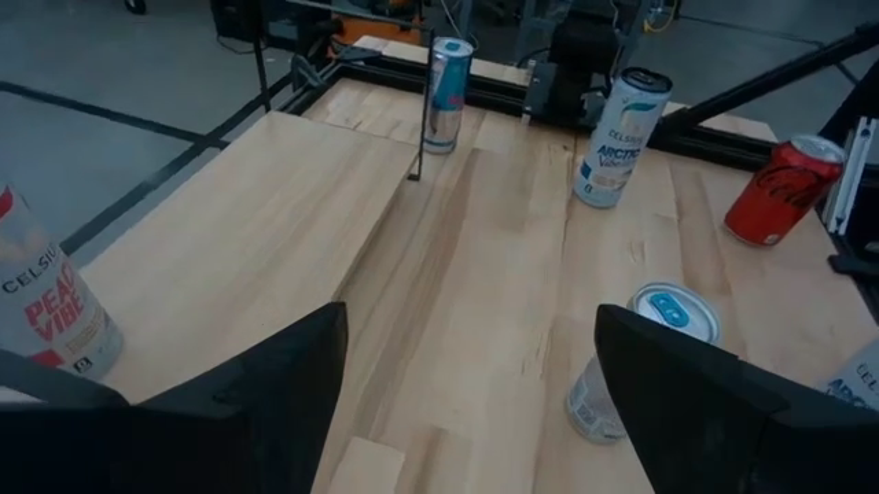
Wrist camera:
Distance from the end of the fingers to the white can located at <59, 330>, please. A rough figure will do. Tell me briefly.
Around 279 millimetres, I'd say.
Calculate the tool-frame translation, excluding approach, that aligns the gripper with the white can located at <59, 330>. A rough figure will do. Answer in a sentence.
It's 235 millimetres to the left and 76 millimetres down.
